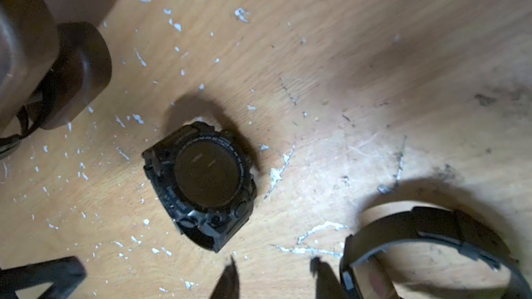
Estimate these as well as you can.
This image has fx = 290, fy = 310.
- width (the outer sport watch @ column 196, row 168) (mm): 52
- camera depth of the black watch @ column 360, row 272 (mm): 134
